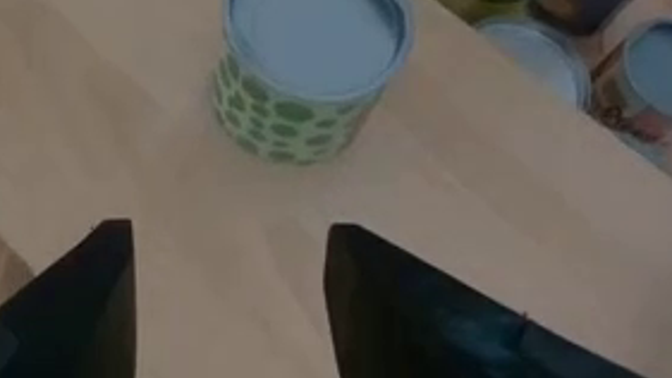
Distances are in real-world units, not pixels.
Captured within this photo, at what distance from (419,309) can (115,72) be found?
0.24 metres

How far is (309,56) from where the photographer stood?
25.7 centimetres

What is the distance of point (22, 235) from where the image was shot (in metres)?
0.27

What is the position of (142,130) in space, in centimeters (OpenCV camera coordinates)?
(-7.5, -2.2, 29.1)

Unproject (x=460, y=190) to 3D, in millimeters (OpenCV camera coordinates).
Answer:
(45, 0, 311)

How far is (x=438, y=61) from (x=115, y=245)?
25.2cm

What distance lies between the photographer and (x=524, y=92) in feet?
1.09

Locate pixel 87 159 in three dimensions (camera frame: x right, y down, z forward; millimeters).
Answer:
(-94, -11, 283)

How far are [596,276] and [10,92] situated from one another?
231 millimetres

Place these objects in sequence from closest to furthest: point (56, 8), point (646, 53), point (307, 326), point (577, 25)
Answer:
point (307, 326), point (56, 8), point (646, 53), point (577, 25)

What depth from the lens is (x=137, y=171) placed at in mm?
286

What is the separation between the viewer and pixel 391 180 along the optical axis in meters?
0.31

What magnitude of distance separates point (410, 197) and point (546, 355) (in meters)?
0.23

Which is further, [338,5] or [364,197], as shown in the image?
[364,197]

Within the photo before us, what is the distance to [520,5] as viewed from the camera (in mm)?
416

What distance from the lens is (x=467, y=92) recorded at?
1.071ft

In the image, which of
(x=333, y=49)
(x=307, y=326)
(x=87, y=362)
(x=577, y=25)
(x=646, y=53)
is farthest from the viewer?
(x=577, y=25)

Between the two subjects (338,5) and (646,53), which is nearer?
(338,5)

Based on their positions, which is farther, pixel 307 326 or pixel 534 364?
pixel 307 326

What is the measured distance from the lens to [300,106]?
252 millimetres

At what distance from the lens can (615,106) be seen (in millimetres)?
472

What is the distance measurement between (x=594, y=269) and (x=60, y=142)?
20.4 cm

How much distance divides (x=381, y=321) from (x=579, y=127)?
26.0 cm
